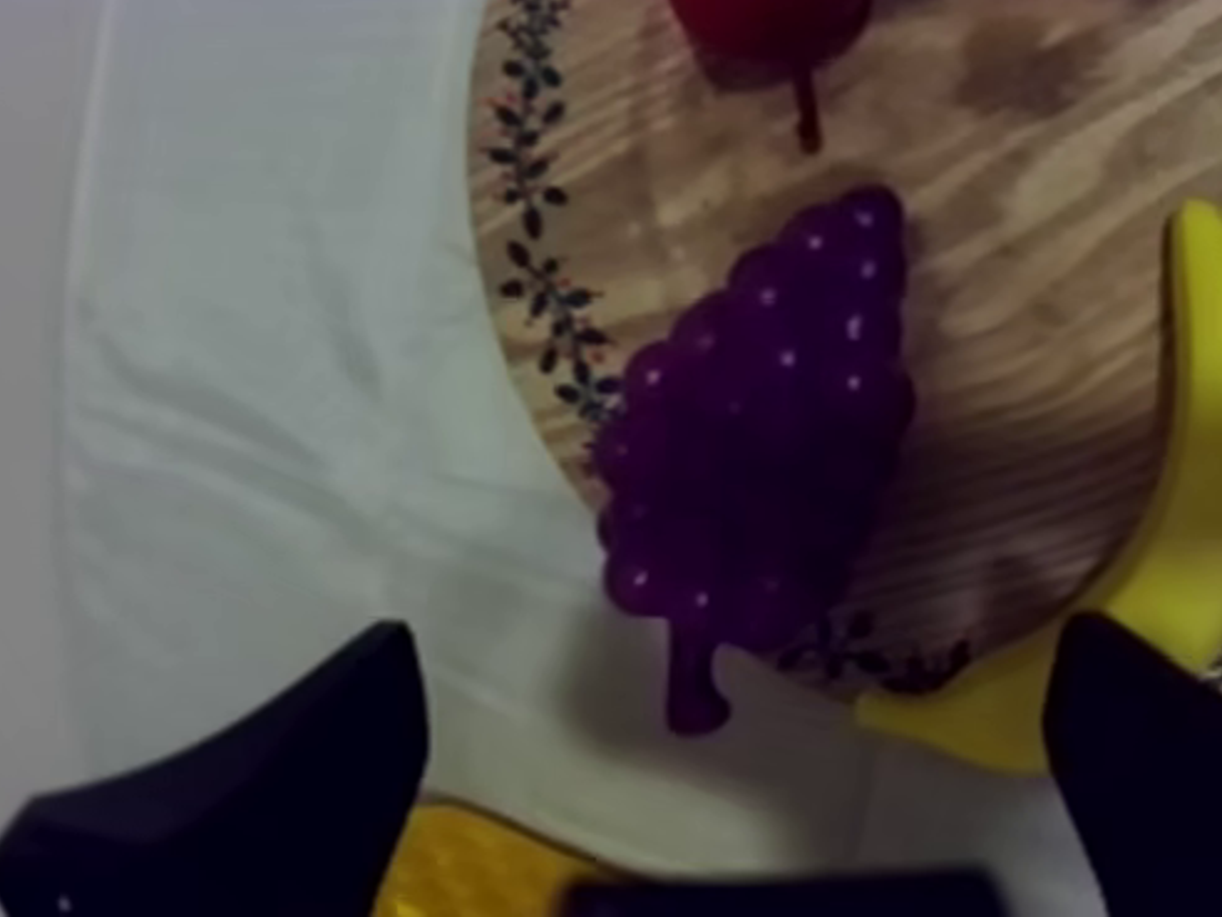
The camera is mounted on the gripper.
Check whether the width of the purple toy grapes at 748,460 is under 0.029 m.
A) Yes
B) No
B
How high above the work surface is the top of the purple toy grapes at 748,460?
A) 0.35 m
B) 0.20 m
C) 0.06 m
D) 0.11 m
C
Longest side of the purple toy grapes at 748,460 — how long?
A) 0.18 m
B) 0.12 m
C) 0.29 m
B
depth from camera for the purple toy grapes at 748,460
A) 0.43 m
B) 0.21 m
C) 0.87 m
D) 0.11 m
B
